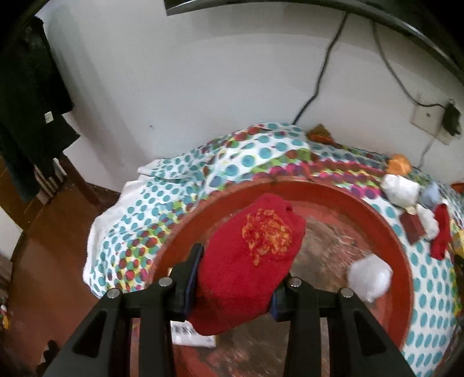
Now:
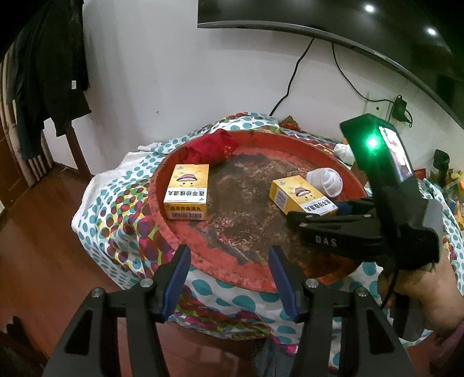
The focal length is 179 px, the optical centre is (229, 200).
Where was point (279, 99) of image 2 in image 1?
[305, 101]
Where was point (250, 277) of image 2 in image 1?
out of view
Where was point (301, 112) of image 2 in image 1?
[335, 117]
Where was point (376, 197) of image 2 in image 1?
moved
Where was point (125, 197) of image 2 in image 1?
[127, 260]
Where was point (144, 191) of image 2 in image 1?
[147, 255]
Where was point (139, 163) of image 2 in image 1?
[141, 194]
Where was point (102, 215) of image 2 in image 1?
[109, 278]
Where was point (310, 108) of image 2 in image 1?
[347, 113]
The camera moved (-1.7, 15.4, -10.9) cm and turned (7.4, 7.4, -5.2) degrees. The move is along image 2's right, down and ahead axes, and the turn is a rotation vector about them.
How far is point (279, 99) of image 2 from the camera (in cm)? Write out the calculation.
Match in image 1: (305, 101)
Lens distortion: too large to triangulate
Depth by eye ≈ 47.0 cm
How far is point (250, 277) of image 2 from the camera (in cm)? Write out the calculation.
Match in image 1: out of view, so can't triangulate
Depth by eye ≈ 16.8 cm
